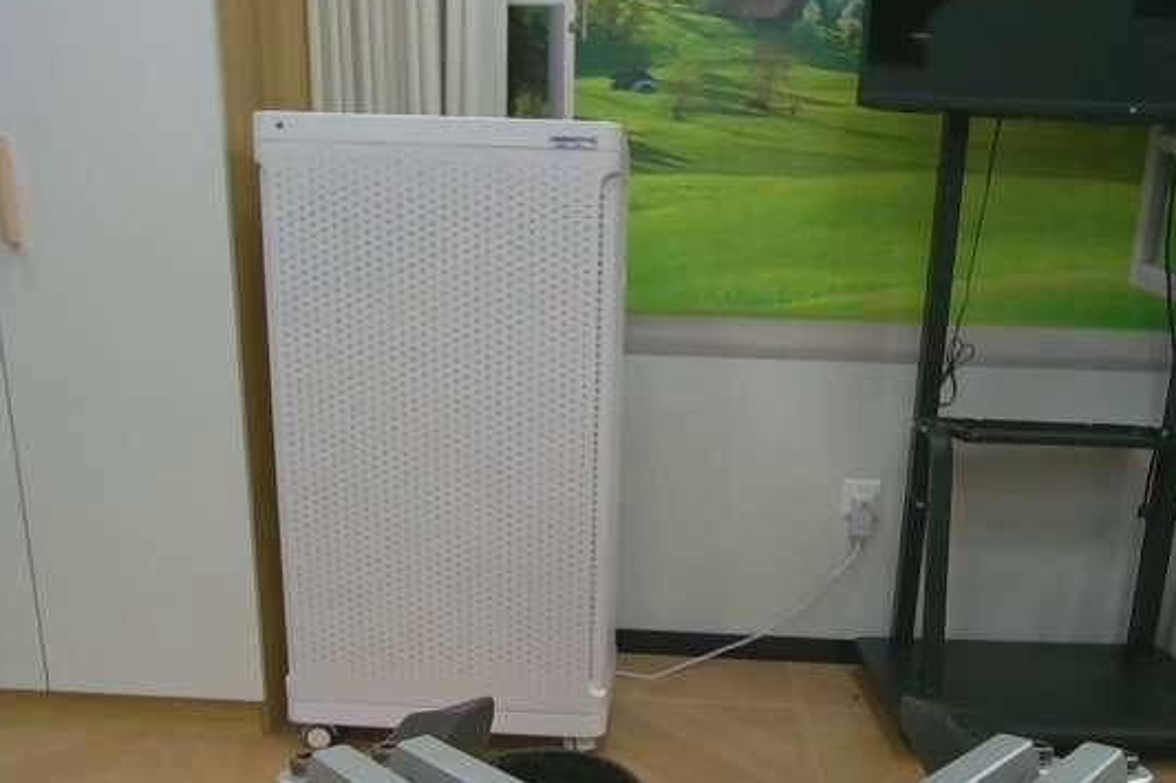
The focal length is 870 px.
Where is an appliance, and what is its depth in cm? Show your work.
Position in the image: (442, 415)
Opposite edges: (275, 422), (619, 426)
Size in the image = √((619 − 275)² + (426 − 422)²) = 344 px
Actual size ≈ 56.3 cm
Depth = focal length × actual size ÷ size in the image = 870 × 56.3 ÷ 344 = 142.4 cm
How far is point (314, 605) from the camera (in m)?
1.476
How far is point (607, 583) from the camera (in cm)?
147.1
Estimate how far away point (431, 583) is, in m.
1.459
